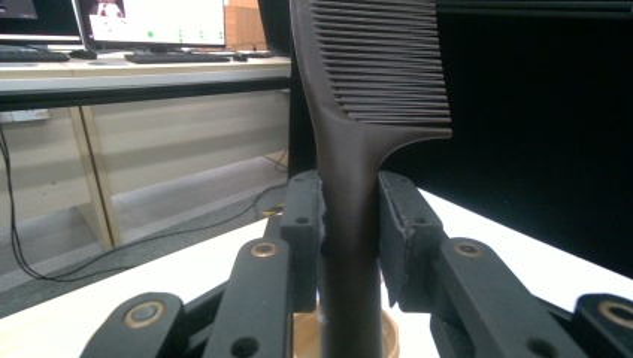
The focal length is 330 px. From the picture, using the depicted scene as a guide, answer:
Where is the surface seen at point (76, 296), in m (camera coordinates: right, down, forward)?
(-0.254, 0.124, 0.340)

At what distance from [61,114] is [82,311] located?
101.6 centimetres

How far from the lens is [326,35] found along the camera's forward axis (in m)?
0.095

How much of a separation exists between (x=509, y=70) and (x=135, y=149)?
1.297m

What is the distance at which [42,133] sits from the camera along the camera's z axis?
3.419 ft

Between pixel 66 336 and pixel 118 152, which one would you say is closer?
pixel 66 336

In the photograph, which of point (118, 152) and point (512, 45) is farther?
point (118, 152)

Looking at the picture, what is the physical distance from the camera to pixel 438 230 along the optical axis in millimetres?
75

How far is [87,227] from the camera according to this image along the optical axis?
1.445 m

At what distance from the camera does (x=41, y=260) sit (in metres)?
1.243

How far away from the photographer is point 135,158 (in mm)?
1293

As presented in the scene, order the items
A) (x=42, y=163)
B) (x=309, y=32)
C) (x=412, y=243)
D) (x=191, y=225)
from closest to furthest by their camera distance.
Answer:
1. (x=412, y=243)
2. (x=309, y=32)
3. (x=42, y=163)
4. (x=191, y=225)

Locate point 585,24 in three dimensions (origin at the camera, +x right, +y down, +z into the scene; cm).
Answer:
(54.9, -31.6, 65.7)

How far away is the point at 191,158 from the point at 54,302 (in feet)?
3.908

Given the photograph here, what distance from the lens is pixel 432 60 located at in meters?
0.105

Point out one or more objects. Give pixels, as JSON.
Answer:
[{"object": "comb", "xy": [359, 149]}]

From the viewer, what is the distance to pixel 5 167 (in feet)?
3.288

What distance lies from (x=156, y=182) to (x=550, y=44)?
142.1 cm
